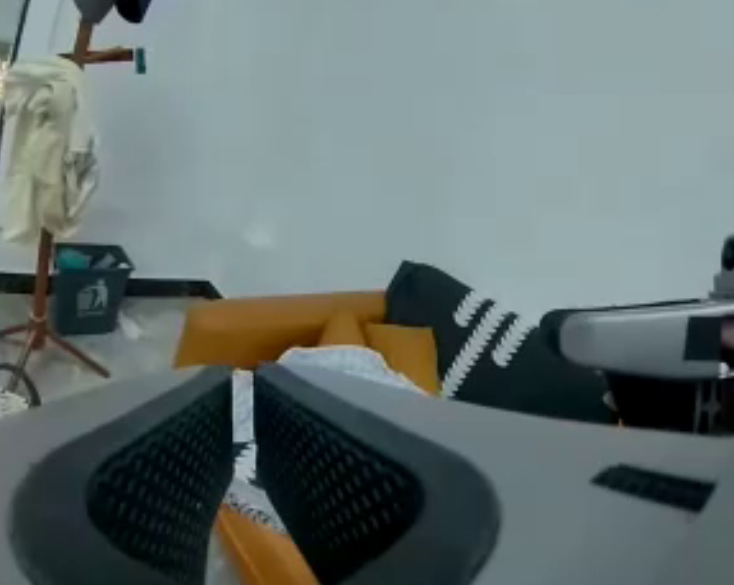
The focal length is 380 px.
Question: Point [101, 72]: more than 19 in from the lens or not? Answer yes or no.
Answer: Yes.

Question: Need depth of point [141, 111] from the camera.
Answer: I'd estimate 42 in.

Question: Find a sofa and give the pixel. Not visible? Then just say "can't see it".
Answer: [274, 330]

